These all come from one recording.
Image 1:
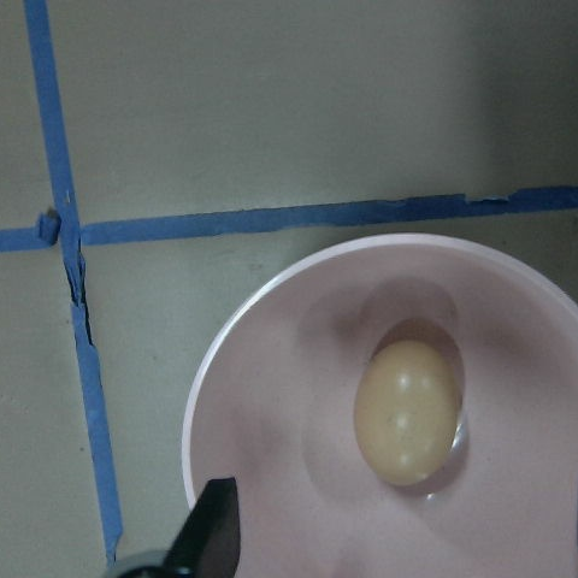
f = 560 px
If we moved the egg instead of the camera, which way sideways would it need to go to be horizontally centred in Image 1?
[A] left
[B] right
[A]
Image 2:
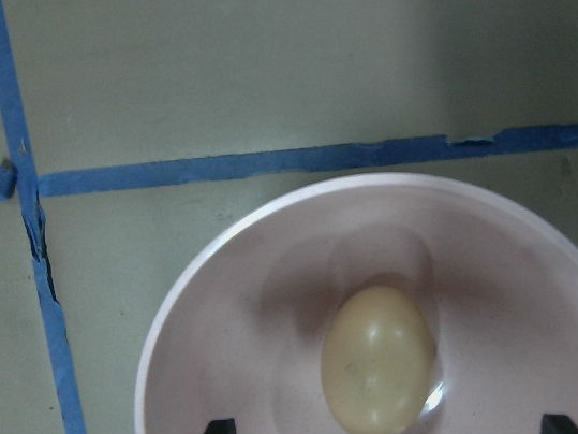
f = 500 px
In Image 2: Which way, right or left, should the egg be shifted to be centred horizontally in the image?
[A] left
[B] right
[A]
